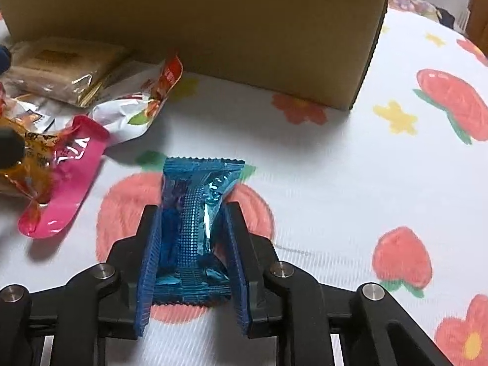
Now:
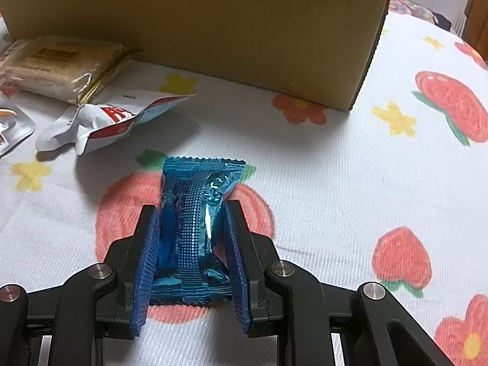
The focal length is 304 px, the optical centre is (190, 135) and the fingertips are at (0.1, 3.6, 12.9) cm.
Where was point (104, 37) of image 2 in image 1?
[105, 38]
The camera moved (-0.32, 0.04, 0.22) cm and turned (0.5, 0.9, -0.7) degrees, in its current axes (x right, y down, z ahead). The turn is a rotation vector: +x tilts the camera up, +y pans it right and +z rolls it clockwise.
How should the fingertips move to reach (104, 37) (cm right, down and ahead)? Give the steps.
Match in image 1: (105, 38)
Lens distortion: small
With the camera's turn undone = (105, 38) rotated by (-0.5, -0.9, 0.7) degrees = (101, 39)
Parallax in x = 101 - 104 = -3 px, too small to triangulate
Depth ≈ 20.2 cm
Right of the camera ≈ -6.2 cm
Down from the camera ≈ -7.0 cm
From the fingertips = (right, down, depth) - fingertips = (-6.2, -7.0, 20.2) - (0.1, 3.6, 12.9) = (-6.3, -10.6, 7.3) cm
If I closed now, would that point be between the fingertips? no
